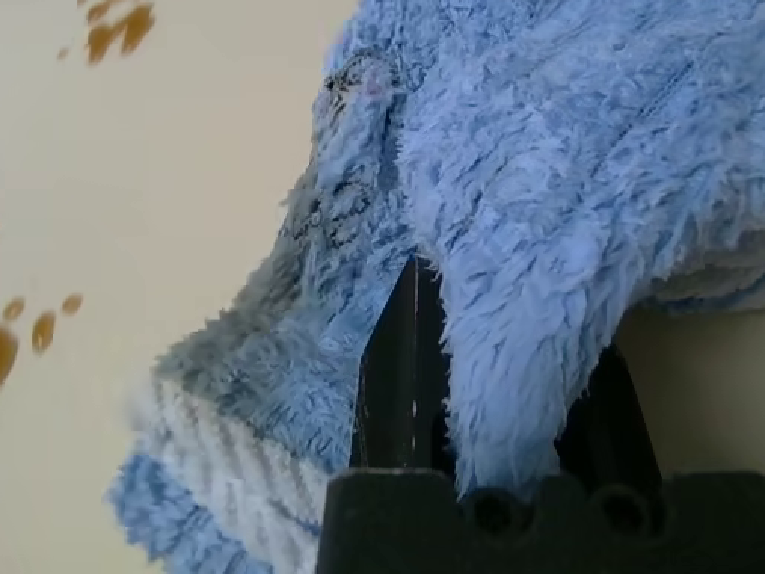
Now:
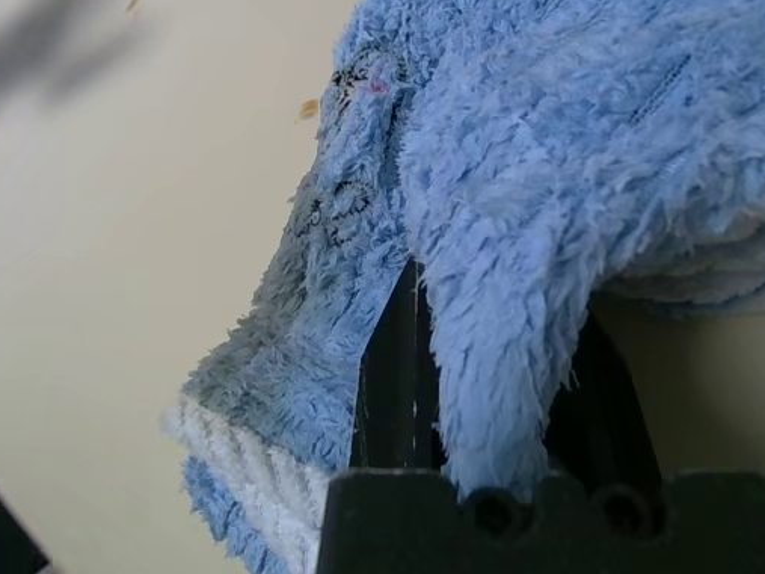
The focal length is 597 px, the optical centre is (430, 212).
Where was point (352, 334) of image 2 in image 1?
moved
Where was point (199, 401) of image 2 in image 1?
moved
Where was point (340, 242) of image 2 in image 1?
moved
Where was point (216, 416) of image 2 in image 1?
moved
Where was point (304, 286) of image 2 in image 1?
moved
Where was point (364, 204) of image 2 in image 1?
moved
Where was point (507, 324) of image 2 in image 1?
moved
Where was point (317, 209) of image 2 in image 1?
moved
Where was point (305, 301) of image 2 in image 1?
moved
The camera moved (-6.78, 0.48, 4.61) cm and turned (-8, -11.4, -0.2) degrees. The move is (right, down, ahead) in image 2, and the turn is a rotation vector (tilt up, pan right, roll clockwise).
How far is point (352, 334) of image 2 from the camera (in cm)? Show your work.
In image 1: it moved, so can't triangulate
Estimated depth ≈ 10.3 cm
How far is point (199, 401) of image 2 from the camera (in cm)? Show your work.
In image 1: it moved, so can't triangulate
Estimated depth ≈ 9.9 cm
